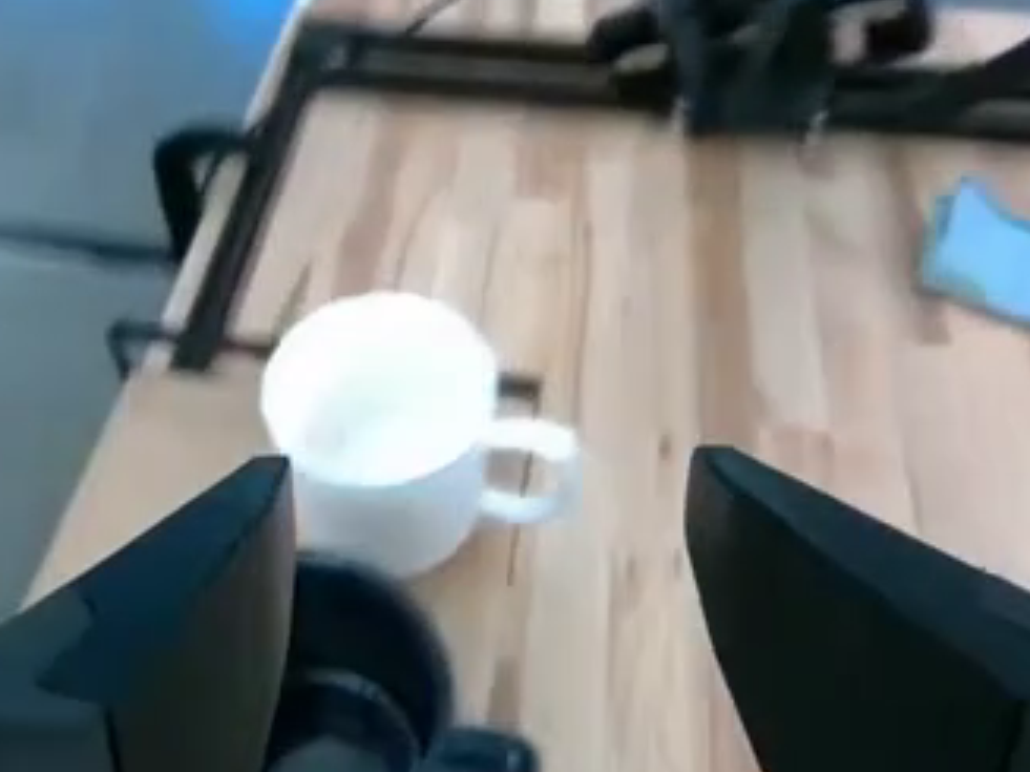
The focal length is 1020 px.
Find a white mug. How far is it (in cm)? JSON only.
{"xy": [385, 367], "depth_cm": 39.7}
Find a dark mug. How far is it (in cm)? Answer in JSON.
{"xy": [370, 764], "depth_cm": 38.8}
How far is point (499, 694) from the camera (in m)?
0.550
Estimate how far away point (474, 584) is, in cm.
59.2
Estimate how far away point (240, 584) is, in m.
0.082
